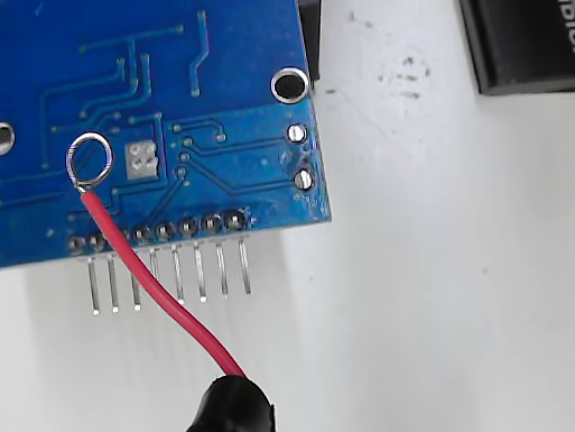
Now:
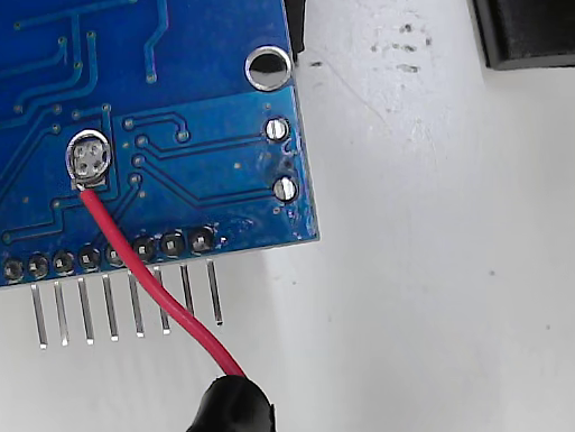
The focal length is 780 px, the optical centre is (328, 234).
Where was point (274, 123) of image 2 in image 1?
[294, 128]
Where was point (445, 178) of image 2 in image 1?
[442, 191]
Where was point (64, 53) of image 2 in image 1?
[122, 71]
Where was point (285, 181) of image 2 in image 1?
[303, 173]
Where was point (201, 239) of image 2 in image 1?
[235, 219]
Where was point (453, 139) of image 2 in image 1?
[449, 157]
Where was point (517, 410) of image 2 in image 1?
[508, 395]
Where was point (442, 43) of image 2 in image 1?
[439, 73]
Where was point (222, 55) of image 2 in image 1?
[252, 74]
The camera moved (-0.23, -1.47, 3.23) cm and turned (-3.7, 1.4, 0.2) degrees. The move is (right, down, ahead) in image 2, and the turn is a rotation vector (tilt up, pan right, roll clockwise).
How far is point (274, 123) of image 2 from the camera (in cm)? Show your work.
In image 1: (294, 128)
Lens distortion: small
Corrected for the turn = (294, 128) rotated by (3.7, -1.4, -0.2) degrees = (274, 76)
Shift in y = 76 - 123 = -47 px
Pixels from centre = 76 - 234 = -158 px
Depth = (focal length * move down - pixels from centre * move ahead) / shift = (780 * (-1.47) - (-158) * 3.23) / (-47) = (-1146.6 - (-510.34)) / (-47) = -636.26 / (-47) = 13.5 cm
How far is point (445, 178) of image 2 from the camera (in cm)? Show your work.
In image 1: (442, 191)
Lens distortion: small
Corrected for the turn = (442, 191) rotated by (3.7, -1.4, -0.2) degrees = (423, 140)
Shift in y = 140 - 178 = -38 px
Pixels from centre = 140 - 234 = -94 px
Depth = (focal length * move down - pixels from centre * move ahead) / shift = (780 * (-1.47) - (-94) * 3.23) / (-38) = (-1146.6 - (-303.62)) / (-38) = -842.98 / (-38) = 22.2 cm
